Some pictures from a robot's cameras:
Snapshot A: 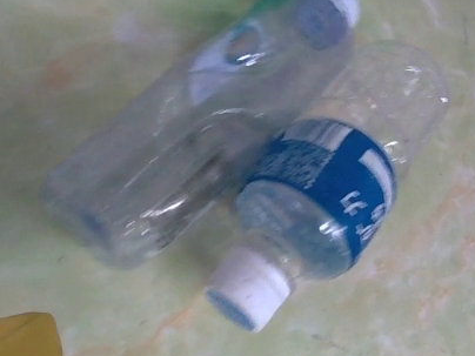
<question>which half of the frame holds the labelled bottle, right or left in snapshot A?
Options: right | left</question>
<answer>right</answer>
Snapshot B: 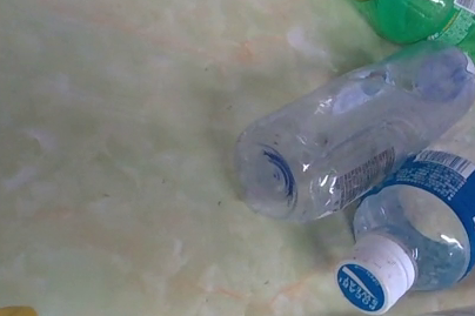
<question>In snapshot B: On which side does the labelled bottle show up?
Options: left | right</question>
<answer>right</answer>
